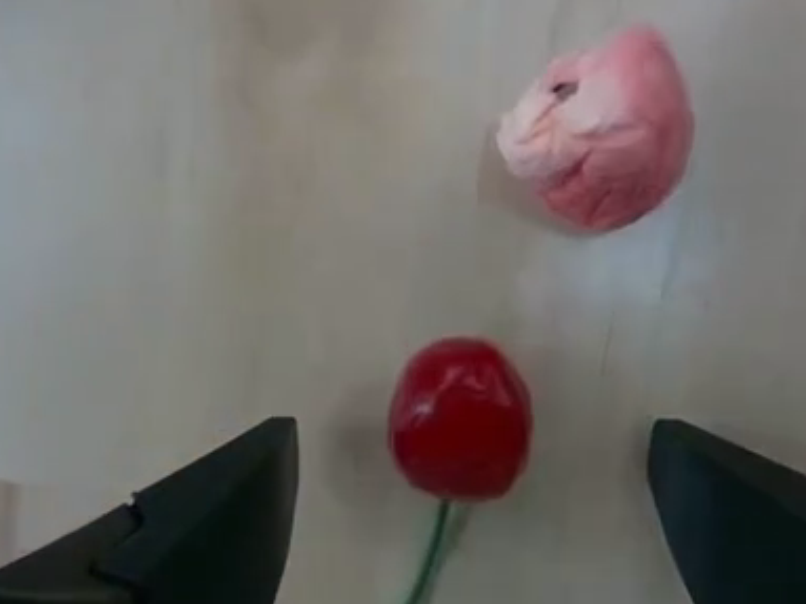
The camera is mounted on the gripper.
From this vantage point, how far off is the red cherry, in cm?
That's 9.7 cm.
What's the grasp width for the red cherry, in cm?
Probably around 2.1 cm.
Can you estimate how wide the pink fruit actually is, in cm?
It measures about 2.7 cm.
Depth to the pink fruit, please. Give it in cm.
About 9.1 cm.
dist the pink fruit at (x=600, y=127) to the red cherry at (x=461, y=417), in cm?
Close to 4.4 cm.
